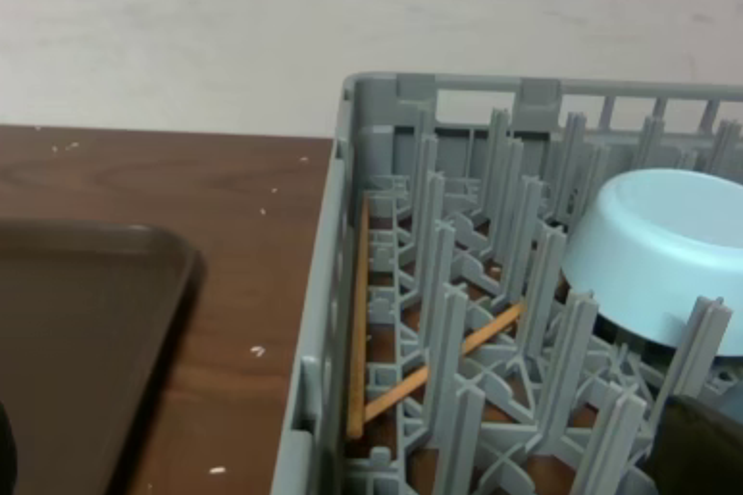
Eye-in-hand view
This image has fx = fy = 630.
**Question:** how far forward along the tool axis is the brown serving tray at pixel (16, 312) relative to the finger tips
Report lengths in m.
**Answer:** 0.248 meters.

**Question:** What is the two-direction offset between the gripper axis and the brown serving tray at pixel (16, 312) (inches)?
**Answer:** Left by 7.7 inches; down by 5.3 inches.

